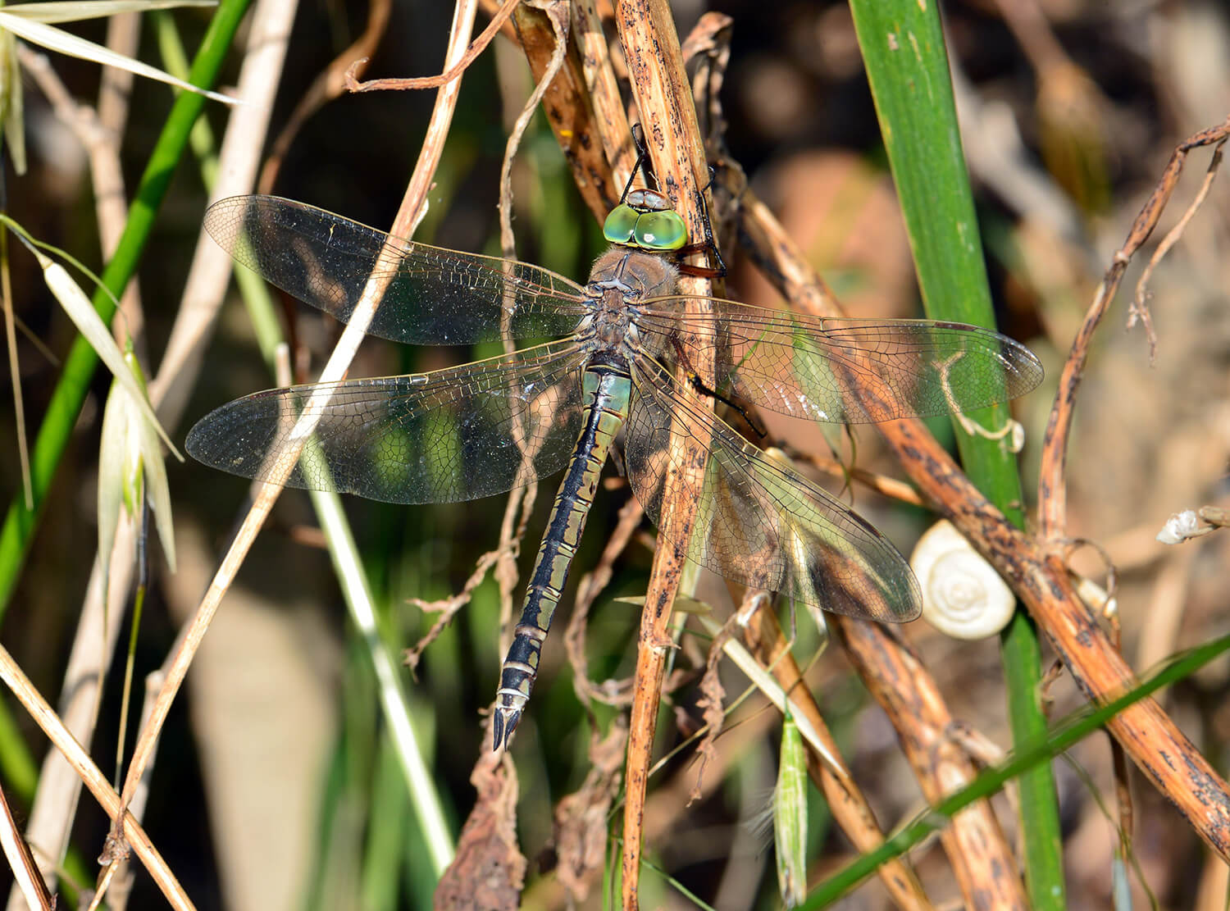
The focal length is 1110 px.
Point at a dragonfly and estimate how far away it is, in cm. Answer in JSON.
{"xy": [592, 405], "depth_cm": 12.3}
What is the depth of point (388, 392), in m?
0.118
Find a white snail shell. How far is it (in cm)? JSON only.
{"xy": [959, 585], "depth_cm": 11.1}
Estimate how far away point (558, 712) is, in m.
0.159
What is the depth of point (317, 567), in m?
0.164
